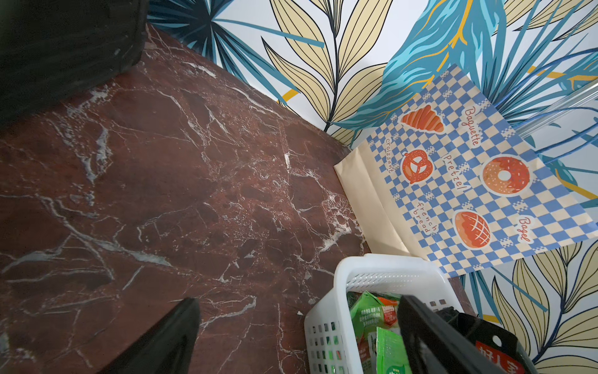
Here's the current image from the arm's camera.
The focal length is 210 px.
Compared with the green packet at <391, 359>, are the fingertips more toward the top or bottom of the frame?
The fingertips are nearer the top of the frame than the green packet at <391, 359>.
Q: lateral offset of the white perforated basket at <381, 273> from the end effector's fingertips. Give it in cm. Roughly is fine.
Just about 10 cm right.
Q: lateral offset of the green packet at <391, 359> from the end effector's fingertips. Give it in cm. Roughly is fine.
Just about 9 cm right.
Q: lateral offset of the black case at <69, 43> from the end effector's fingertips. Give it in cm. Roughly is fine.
Just about 20 cm left.
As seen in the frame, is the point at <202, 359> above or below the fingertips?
In the frame, the point at <202, 359> is below the fingertips.
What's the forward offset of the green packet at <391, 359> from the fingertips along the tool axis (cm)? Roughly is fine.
I'd say 4 cm.
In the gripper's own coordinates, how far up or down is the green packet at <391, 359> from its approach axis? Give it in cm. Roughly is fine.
It's 14 cm down.
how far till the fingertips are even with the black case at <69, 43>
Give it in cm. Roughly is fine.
Around 15 cm forward.
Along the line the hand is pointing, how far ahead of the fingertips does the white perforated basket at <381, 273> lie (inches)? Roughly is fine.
Approximately 5 in.
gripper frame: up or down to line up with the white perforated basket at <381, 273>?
The gripper should go down.
